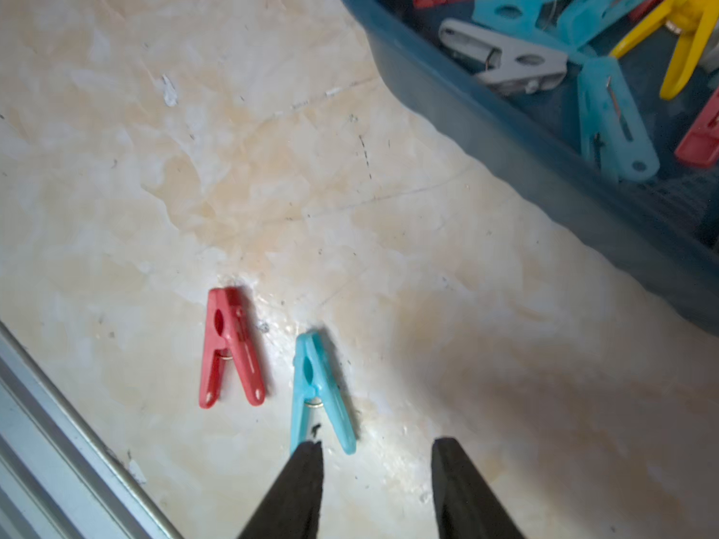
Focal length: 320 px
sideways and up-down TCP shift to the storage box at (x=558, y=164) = right 0.047 meters, up 0.076 meters
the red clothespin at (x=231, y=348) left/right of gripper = left
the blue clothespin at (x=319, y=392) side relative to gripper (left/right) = left
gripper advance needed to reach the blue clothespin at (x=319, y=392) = 0.049 meters
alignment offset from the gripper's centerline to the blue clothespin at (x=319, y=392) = left 0.025 meters, down 0.020 meters
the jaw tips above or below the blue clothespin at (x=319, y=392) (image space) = below
